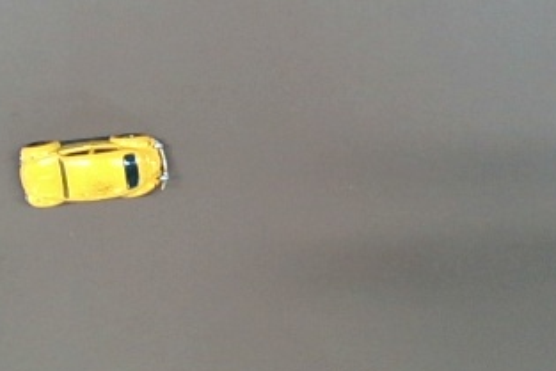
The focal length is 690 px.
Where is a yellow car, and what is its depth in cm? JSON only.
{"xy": [121, 165], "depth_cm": 49.6}
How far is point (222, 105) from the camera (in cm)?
51.8
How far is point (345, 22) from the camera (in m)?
0.504
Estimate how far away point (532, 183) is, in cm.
52.3
